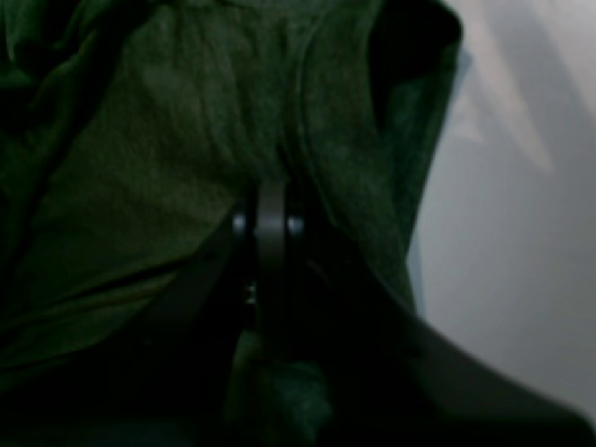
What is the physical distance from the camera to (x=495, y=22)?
103 mm

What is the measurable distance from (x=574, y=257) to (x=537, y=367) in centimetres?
3.3

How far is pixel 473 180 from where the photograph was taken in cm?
10.8

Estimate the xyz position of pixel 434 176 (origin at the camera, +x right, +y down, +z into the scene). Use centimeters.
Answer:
(4.4, -1.6, 11.4)

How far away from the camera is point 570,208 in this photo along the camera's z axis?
0.317ft

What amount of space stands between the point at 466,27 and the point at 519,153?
0.143 ft

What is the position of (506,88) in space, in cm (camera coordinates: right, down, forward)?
(6.1, -4.0, 10.3)

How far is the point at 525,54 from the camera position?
0.329 ft

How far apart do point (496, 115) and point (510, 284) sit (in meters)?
0.051

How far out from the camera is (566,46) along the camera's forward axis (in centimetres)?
9.5

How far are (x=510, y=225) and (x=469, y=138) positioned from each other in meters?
0.029

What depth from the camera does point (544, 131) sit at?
9.9 cm

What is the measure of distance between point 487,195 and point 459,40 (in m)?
0.050

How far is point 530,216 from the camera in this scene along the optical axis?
0.101m

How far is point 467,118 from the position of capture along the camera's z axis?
108mm

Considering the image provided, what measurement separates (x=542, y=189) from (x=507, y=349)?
48 mm

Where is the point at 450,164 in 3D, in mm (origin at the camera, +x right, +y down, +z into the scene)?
(48, -19, 112)

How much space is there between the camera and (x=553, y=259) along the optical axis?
99 mm
